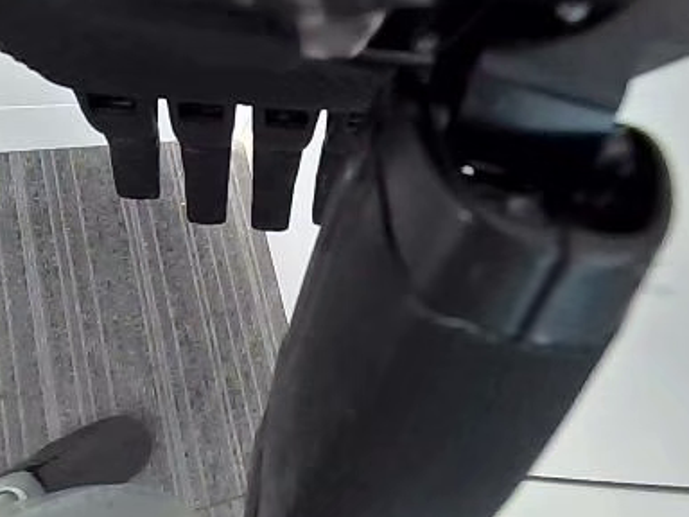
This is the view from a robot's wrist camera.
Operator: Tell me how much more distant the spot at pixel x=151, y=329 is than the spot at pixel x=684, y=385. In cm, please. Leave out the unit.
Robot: 39.1
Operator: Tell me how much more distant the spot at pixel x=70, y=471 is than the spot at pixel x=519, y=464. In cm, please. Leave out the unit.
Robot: 47.1
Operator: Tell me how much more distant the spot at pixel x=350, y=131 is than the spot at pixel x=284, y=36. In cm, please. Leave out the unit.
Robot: 5.2
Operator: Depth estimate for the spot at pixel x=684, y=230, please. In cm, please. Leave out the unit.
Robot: 21.6
